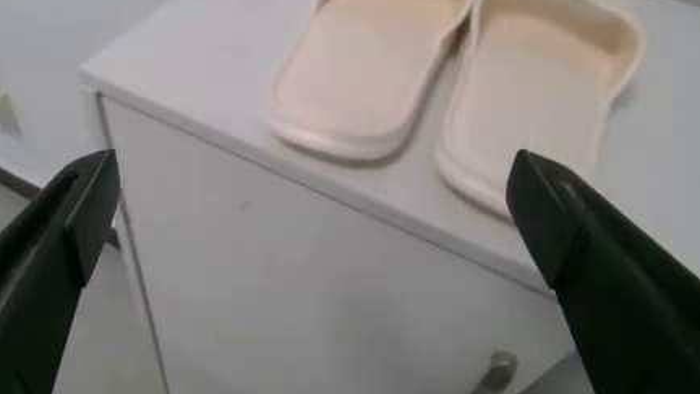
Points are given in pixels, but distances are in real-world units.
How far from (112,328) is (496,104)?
0.99m

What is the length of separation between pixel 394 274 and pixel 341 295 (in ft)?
0.17

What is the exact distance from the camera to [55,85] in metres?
0.86

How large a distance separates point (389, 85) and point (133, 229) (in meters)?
0.22

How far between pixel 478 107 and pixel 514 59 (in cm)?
5.2

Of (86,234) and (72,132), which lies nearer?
(86,234)

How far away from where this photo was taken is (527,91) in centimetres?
33.4

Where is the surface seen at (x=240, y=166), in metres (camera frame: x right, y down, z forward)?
(-0.062, -0.018, 0.297)

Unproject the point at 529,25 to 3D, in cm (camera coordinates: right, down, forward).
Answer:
(11.6, -11.3, 36.8)

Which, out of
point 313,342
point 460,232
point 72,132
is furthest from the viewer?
point 72,132

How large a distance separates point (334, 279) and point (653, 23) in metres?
0.31

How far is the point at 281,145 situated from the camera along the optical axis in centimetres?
29.3

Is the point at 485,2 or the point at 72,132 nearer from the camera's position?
the point at 485,2

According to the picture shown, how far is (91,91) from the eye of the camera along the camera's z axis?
0.976 feet

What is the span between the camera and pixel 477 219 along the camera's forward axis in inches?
11.17

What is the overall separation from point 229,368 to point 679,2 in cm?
50.0

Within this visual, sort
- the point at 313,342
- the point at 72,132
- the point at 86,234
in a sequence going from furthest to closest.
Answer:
the point at 72,132, the point at 313,342, the point at 86,234

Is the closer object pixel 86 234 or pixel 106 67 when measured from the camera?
pixel 86 234

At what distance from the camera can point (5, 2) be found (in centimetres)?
77.2

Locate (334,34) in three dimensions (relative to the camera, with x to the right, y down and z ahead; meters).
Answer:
(-0.010, -0.102, 0.337)

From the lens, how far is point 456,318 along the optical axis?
1.047ft

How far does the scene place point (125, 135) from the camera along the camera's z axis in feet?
1.04

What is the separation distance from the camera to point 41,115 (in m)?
0.94
